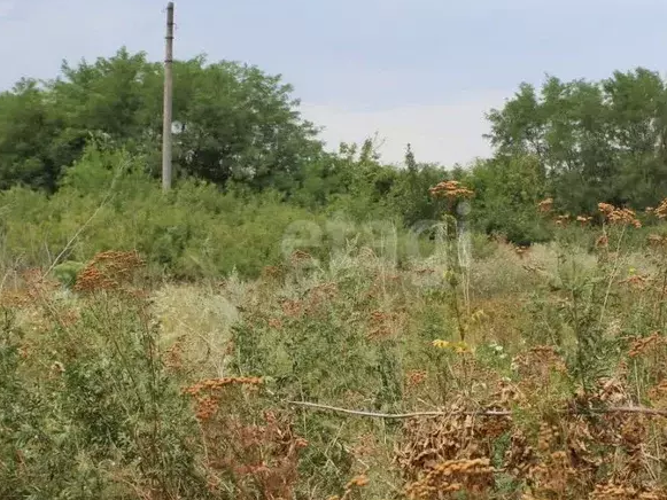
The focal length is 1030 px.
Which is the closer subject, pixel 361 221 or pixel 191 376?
pixel 191 376

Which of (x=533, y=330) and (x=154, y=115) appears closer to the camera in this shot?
(x=533, y=330)

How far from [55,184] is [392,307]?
28.4 metres

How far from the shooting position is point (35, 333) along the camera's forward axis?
16.4ft

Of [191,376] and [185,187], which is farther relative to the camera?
[185,187]

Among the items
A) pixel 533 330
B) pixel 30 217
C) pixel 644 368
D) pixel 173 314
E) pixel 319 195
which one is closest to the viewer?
pixel 644 368

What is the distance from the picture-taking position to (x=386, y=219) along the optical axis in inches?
711

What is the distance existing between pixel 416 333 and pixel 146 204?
14117mm

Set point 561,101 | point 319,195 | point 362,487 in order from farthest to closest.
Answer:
point 561,101 > point 319,195 > point 362,487

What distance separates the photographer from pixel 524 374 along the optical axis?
3534mm

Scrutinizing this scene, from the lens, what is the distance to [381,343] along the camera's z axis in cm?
475

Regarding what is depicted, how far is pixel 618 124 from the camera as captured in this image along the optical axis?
148 ft

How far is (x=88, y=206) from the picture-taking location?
19.0 meters

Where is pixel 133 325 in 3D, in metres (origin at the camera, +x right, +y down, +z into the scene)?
(-0.78, 0.29, 4.05)

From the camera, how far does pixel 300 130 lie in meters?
33.1

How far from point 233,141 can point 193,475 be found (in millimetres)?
29528

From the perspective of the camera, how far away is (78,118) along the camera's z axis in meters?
33.4

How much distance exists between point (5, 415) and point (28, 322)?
187cm

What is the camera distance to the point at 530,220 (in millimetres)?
20283

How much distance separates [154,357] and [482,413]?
60.8 inches

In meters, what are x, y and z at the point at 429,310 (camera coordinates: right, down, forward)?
(0.52, 0.32, 5.48)

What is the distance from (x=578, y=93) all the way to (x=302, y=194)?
23.7 meters

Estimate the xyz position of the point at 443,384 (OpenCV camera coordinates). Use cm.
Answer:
(44, 54, 410)
